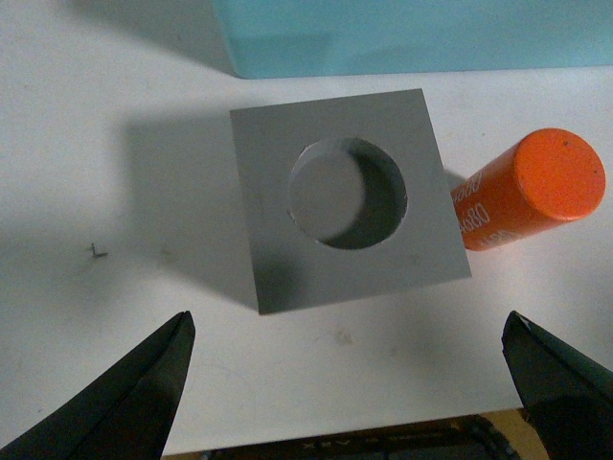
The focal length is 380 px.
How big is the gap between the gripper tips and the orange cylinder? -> around 0.118 m
